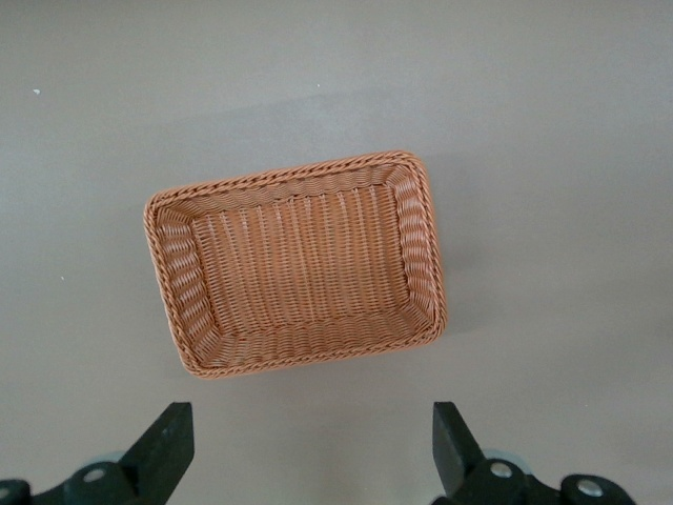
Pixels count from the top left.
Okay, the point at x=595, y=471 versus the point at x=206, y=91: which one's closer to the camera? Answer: the point at x=206, y=91
